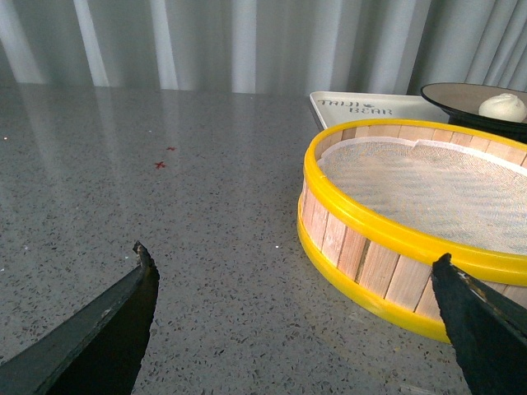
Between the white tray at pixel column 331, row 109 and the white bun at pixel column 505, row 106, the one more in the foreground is the white bun.
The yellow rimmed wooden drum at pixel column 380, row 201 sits 276 mm from the camera.
